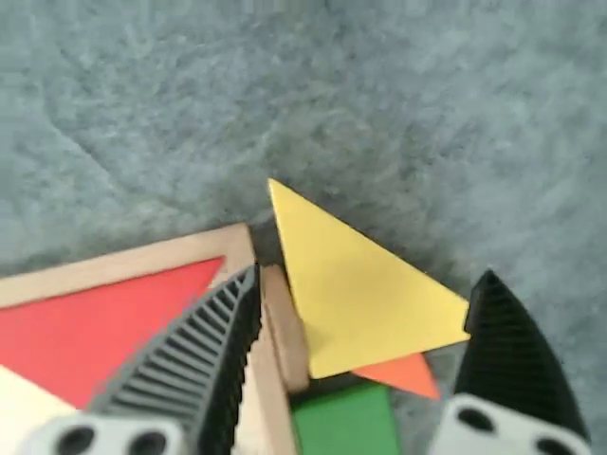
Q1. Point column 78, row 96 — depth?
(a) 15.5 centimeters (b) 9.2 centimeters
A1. (a) 15.5 centimeters

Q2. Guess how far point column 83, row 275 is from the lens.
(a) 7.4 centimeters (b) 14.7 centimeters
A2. (b) 14.7 centimeters

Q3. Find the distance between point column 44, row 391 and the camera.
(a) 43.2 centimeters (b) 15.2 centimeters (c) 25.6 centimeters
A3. (b) 15.2 centimeters

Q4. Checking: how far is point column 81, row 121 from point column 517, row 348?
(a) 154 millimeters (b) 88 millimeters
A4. (a) 154 millimeters

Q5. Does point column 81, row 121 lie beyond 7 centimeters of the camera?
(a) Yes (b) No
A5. (a) Yes

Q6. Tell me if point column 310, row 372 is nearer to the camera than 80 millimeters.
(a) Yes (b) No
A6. (b) No

